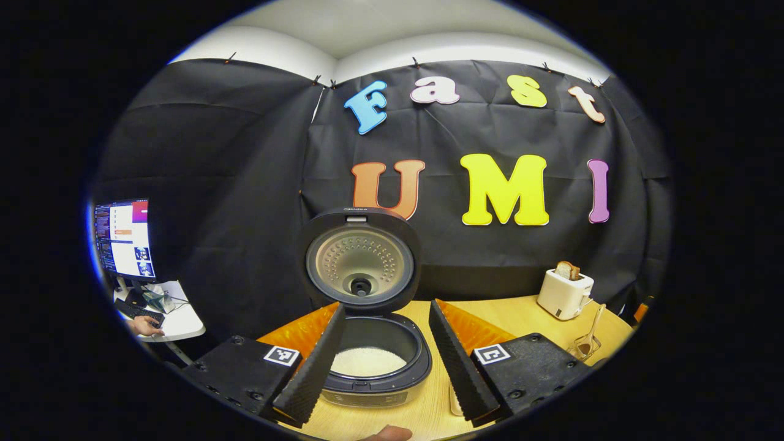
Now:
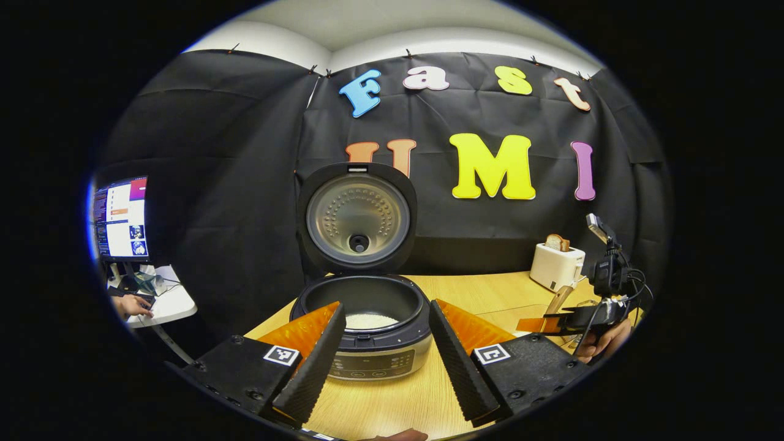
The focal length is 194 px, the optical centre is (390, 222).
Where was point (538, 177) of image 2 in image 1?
[552, 200]
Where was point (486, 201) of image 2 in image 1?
[497, 228]
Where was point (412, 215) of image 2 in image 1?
[416, 259]
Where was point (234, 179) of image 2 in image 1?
[238, 199]
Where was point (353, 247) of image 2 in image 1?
[355, 291]
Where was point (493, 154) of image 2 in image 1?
[507, 177]
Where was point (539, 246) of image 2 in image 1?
[548, 273]
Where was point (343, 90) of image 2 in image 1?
[348, 104]
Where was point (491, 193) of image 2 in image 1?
[503, 220]
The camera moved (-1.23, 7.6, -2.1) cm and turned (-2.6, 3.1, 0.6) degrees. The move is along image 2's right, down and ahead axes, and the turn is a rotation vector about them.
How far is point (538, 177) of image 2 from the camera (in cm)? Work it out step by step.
Match in image 1: (552, 200)
Lens distortion: too large to triangulate
Estimated depth ≈ 56.6 cm
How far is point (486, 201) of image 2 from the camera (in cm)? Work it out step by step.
Match in image 1: (497, 228)
Lens distortion: too large to triangulate
Estimated depth ≈ 64.7 cm
